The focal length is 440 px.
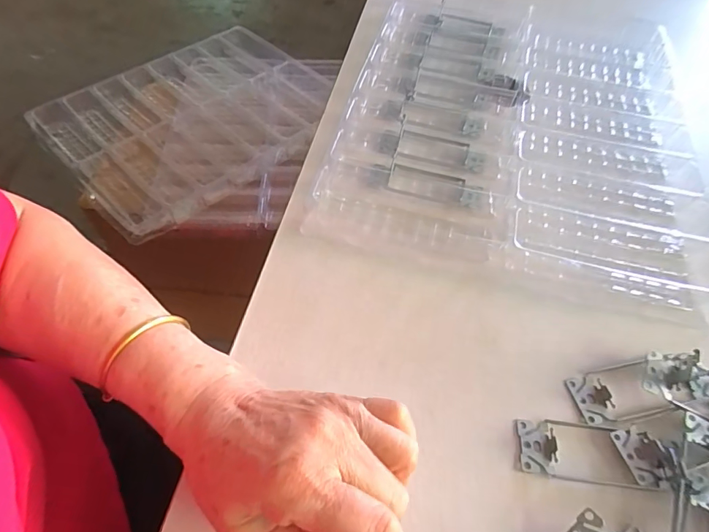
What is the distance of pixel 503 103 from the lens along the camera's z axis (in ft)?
1.624

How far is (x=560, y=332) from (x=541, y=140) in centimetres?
21.6

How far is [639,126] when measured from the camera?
0.468 meters

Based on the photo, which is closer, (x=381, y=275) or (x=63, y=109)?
(x=381, y=275)

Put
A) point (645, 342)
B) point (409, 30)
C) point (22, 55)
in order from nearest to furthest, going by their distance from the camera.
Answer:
point (645, 342) → point (409, 30) → point (22, 55)

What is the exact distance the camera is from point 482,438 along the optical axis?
0.962ft

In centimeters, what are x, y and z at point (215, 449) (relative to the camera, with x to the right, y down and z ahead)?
(-7.3, 9.6, 23.3)

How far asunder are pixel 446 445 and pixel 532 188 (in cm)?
25.6

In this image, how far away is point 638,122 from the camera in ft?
1.534

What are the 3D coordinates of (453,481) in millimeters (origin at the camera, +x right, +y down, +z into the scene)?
(62, 135, 278)

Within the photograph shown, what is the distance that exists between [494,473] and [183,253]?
0.564 metres

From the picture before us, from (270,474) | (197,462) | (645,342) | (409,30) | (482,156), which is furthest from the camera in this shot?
(409,30)

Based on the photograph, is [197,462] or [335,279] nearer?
[197,462]

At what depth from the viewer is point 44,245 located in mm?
307

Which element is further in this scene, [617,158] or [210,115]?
[210,115]

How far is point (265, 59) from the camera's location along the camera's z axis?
872mm

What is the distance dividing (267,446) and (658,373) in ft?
0.898

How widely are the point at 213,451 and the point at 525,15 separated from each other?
57.4 cm

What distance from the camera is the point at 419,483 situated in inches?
10.77

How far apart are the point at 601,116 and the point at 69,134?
30.70 inches

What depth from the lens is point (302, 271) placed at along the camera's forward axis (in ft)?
1.193

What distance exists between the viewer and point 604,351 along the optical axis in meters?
0.330

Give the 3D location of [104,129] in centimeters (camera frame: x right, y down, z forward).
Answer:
(-42.3, -23.1, 75.2)
